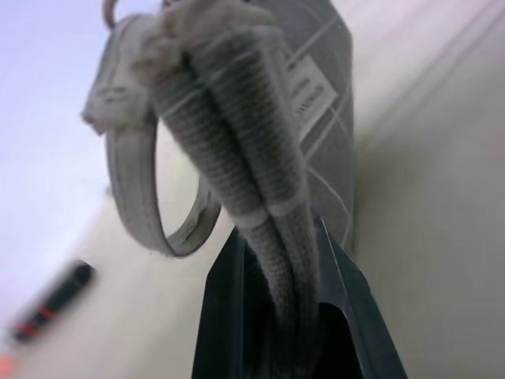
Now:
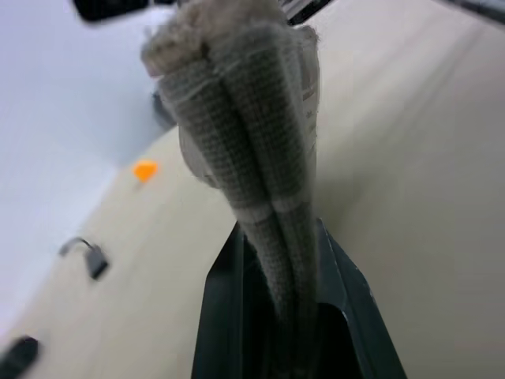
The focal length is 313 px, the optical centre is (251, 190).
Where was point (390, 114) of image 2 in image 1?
[472, 29]
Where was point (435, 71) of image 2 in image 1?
out of view
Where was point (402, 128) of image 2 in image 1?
[488, 44]
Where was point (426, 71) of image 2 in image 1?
out of view
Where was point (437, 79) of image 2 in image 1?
out of view
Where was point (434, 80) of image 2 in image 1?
out of view
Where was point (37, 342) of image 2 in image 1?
[90, 268]
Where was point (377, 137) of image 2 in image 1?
[453, 58]
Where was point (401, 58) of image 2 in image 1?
out of view
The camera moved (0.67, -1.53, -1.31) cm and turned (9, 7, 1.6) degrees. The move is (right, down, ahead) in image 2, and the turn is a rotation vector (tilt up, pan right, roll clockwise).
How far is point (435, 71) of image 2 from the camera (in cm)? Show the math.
Match in image 1: out of view, so can't triangulate
Estimated depth ≈ 25.0 cm
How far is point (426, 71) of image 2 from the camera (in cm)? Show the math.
Match in image 1: out of view, so can't triangulate
Estimated depth ≈ 25.9 cm
